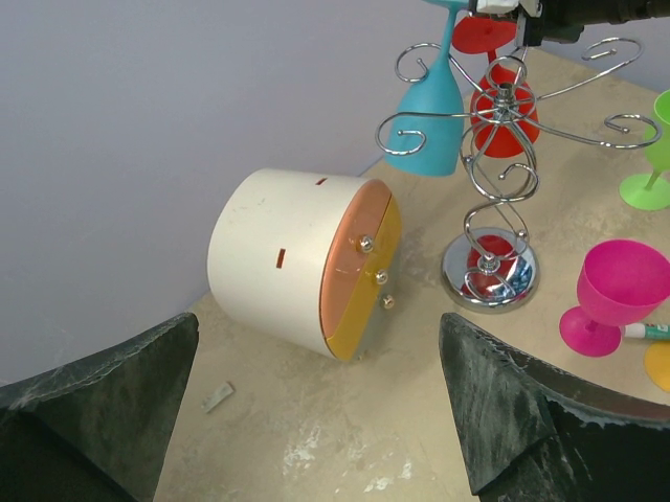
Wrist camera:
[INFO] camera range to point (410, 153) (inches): 17
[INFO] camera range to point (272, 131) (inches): 26
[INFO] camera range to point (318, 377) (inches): 25
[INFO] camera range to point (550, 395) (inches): 3
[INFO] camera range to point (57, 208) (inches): 21
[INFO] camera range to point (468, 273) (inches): 25
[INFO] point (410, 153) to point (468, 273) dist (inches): 11
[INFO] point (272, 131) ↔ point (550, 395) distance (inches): 26
